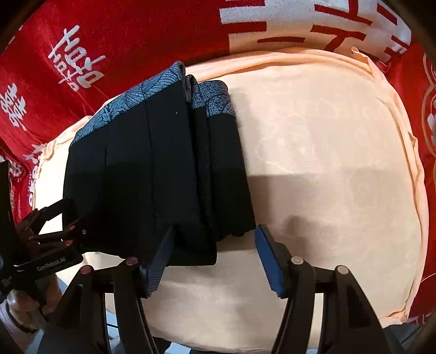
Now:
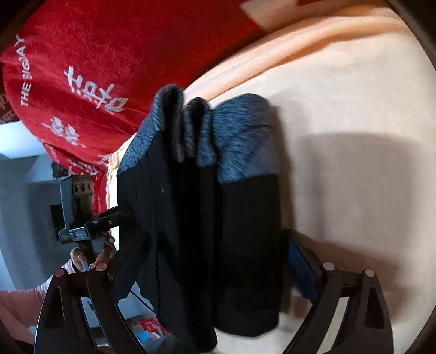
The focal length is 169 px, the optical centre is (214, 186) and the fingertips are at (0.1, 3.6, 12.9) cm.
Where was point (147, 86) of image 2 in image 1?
[130, 68]
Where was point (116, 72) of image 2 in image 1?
[115, 46]
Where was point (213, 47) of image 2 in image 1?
[192, 52]
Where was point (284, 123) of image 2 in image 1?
[234, 104]
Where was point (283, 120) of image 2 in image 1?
[234, 102]
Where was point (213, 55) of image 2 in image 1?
[189, 59]
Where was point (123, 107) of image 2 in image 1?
[92, 84]
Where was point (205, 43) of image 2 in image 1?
[188, 47]
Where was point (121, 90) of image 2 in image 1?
[107, 64]
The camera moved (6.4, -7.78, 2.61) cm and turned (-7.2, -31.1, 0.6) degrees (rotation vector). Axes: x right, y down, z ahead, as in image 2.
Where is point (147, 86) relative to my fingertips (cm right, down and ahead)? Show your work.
Same point in image 1: (130, 68)
Lens distortion: too large to triangulate
Estimated depth: about 18.3 cm
Right of the camera: about -9.0 cm
Down from the camera: about -13.3 cm
Offset = (right, down, depth) - fingertips = (-9.0, -13.3, 18.3) - (0.1, 3.6, 12.9) = (-9.1, -16.9, 5.4) cm
Would the fingertips close on that exact spot? no
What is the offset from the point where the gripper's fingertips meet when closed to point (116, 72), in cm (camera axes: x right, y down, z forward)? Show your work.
Same point in image 1: (115, 46)
Lens distortion: too large to triangulate
Estimated depth: about 14.2 cm
Right of the camera: about -11.7 cm
Down from the camera: about -13.6 cm
Offset = (right, down, depth) - fingertips = (-11.7, -13.6, 14.2) - (0.1, 3.6, 12.9) = (-11.8, -17.2, 1.3) cm
Would the fingertips close on that exact spot? no
